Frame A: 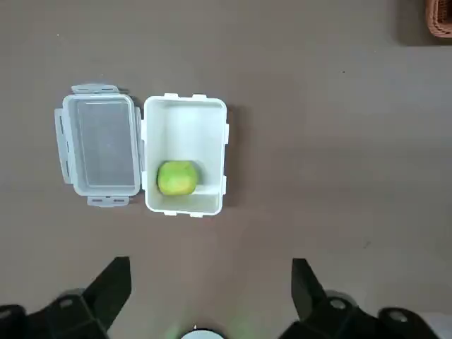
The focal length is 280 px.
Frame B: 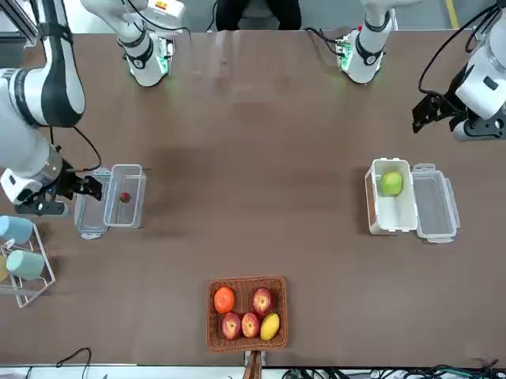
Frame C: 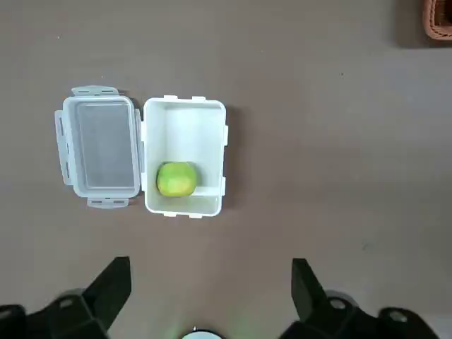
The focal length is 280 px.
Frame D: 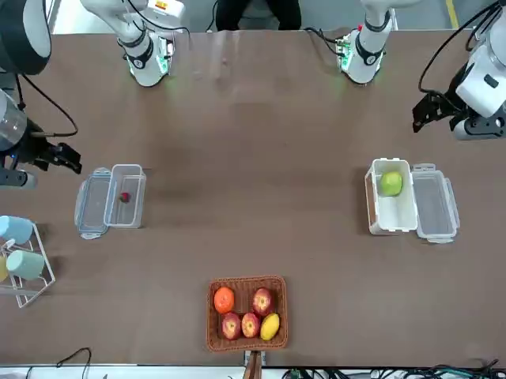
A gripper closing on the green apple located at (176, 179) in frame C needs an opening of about 8.5 centimeters.
